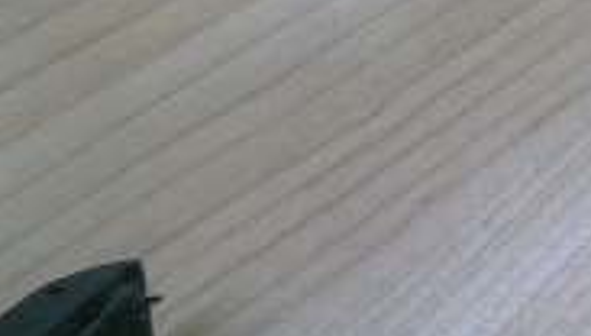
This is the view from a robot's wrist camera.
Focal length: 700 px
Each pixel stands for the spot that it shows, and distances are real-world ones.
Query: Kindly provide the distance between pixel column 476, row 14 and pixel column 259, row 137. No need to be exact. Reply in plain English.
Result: A straight line from pixel column 476, row 14 to pixel column 259, row 137 would be 5 cm long.
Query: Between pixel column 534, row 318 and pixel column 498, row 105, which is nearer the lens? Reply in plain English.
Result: In the comparison between pixel column 498, row 105 and pixel column 534, row 318, the closer to the camera is pixel column 534, row 318.
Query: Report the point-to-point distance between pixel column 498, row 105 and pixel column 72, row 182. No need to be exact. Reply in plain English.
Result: The segment joining pixel column 498, row 105 and pixel column 72, row 182 has a length of 7 cm.
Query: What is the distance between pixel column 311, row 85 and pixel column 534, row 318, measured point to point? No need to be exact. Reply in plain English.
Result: Pixel column 311, row 85 and pixel column 534, row 318 sit about 6 cm from each other.
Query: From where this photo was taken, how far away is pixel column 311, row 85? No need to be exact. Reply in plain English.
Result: The distance between the lens and pixel column 311, row 85 is 12 cm.
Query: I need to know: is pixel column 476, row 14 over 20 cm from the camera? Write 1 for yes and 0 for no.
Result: 0
